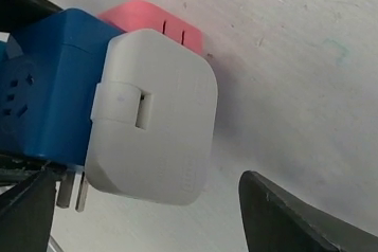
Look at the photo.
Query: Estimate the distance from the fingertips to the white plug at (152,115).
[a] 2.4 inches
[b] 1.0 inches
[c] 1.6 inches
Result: b
